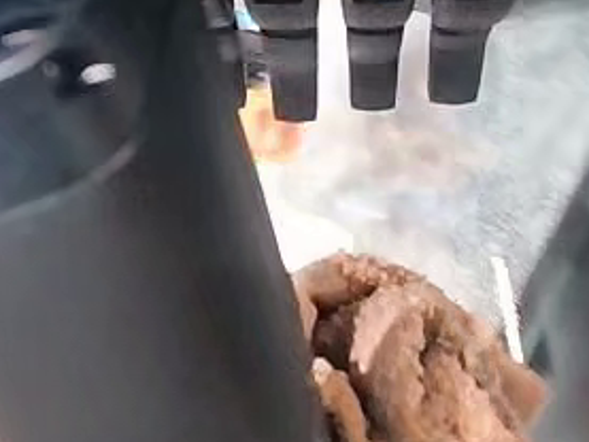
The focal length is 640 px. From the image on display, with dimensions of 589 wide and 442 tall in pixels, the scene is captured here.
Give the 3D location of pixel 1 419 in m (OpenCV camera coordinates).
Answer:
(-0.035, 0.023, 0.081)

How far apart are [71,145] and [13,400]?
0.118 ft

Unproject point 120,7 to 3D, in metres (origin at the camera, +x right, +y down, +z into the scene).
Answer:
(-0.016, -0.020, 0.059)

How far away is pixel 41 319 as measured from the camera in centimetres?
6.8

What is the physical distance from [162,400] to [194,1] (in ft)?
0.16

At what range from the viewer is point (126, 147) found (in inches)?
2.38

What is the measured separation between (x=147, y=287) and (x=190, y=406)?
2.2 centimetres

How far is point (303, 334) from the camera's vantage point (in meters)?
0.11

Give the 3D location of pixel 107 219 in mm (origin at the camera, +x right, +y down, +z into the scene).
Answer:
(-18, 0, 63)

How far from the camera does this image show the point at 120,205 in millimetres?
63

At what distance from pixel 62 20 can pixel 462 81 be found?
4.08 inches

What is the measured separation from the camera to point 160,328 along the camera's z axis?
2.95 inches

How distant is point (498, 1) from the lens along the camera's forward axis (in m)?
0.12

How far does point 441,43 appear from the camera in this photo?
13.5 cm

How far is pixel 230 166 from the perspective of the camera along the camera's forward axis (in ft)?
0.25

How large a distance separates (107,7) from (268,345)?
0.174ft

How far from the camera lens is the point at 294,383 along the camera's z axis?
106 millimetres
